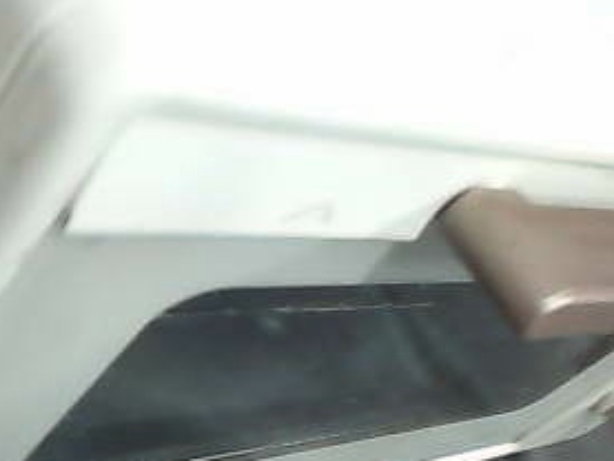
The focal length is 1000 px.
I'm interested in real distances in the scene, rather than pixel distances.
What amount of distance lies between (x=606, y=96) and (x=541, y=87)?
0.026 m

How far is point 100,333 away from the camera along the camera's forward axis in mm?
165

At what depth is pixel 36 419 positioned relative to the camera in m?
0.185

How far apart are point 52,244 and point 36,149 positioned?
20 millimetres

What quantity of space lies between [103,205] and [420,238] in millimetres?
74

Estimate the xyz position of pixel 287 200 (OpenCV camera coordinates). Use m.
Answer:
(-0.003, -0.004, 0.152)

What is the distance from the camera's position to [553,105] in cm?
18.4

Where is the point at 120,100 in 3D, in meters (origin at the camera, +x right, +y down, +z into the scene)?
(-0.022, -0.015, 0.118)

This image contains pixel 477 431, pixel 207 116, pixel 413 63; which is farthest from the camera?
pixel 477 431

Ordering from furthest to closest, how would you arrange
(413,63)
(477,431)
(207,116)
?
(477,431)
(413,63)
(207,116)

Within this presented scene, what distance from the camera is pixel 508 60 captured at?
182 millimetres

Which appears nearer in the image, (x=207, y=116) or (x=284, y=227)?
(x=207, y=116)

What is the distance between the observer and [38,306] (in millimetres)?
149

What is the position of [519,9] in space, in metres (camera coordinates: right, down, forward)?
(0.041, -0.043, 0.202)

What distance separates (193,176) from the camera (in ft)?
0.443

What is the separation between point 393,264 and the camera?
19.5 cm

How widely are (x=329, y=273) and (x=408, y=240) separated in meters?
0.016

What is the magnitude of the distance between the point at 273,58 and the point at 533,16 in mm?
90

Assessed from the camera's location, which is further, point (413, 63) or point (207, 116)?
point (413, 63)

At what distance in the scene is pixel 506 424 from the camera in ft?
1.278

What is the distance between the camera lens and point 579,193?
0.200 m
